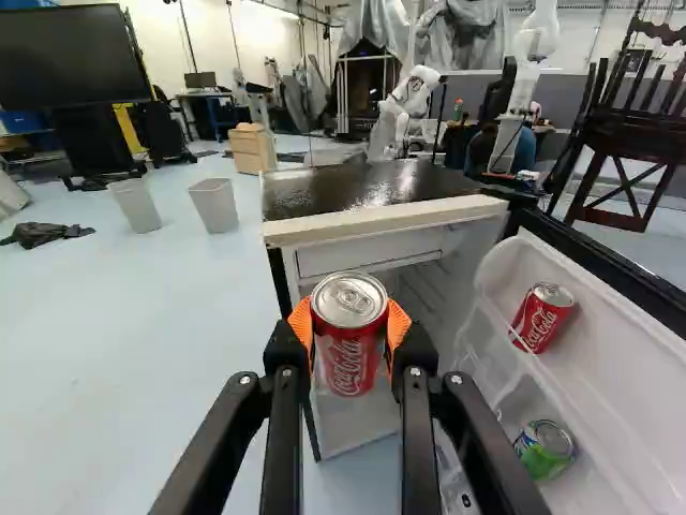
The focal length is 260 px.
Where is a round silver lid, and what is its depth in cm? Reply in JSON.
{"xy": [348, 299], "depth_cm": 19.1}
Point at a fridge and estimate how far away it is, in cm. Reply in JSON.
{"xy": [608, 381], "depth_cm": 32.0}
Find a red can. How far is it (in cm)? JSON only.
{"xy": [547, 306], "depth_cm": 35.2}
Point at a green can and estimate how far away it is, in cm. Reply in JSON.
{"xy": [547, 450], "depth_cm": 37.0}
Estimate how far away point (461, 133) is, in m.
2.677
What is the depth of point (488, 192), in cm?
49.0
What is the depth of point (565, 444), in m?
0.366
